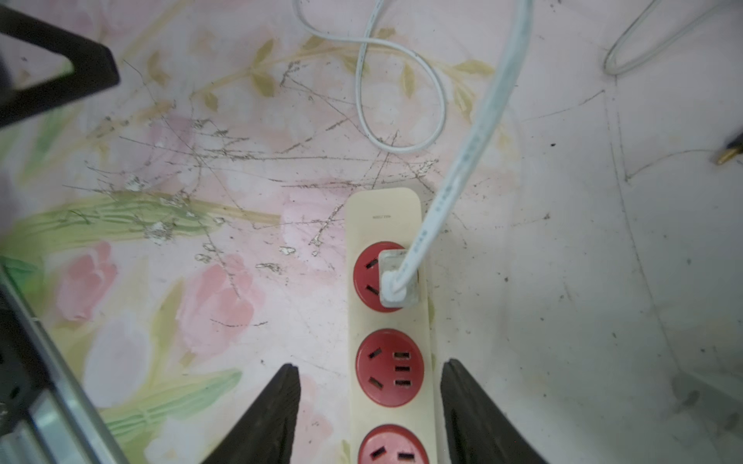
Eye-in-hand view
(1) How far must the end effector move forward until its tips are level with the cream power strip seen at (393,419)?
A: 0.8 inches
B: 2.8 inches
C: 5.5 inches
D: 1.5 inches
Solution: A
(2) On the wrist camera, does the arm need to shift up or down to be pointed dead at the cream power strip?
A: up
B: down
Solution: B
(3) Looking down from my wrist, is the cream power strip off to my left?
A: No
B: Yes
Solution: A
